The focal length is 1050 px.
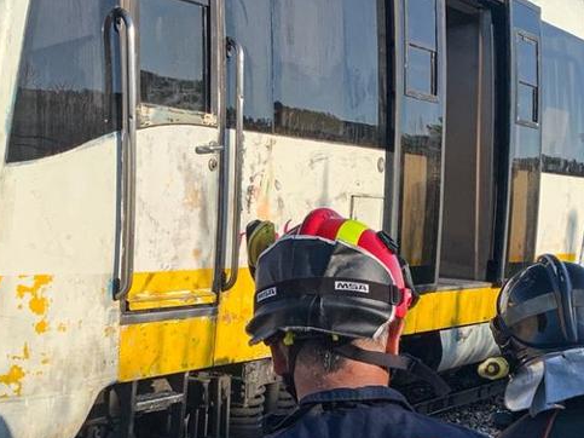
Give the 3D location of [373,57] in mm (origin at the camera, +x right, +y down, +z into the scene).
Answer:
(491, -973, 6432)

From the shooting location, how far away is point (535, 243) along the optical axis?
8479 millimetres

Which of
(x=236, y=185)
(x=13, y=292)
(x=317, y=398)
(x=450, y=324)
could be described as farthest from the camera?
(x=450, y=324)

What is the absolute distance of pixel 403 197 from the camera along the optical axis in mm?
6704

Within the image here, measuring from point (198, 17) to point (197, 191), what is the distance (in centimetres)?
83

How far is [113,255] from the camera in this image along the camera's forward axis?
4515 mm

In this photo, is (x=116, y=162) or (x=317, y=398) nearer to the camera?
(x=317, y=398)

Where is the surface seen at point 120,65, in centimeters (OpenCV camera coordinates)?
(-74, -65, 457)

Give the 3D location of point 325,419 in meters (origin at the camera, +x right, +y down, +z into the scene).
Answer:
(0.06, 0.33, 1.70)

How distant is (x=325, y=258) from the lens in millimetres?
1832

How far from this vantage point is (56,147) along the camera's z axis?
4.32m

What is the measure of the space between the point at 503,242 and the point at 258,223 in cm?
335

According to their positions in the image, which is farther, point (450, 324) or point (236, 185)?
point (450, 324)

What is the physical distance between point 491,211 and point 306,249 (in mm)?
6232

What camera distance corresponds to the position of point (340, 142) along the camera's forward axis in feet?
19.9

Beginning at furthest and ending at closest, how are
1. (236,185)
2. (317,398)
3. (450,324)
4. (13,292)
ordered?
(450,324)
(236,185)
(13,292)
(317,398)

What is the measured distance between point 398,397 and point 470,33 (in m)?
6.79

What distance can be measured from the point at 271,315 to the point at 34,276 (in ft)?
8.49

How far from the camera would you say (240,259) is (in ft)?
17.1

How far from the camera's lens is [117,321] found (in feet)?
14.9

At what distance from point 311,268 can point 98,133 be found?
2.82 metres

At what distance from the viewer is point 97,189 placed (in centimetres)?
446

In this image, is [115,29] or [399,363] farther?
[115,29]
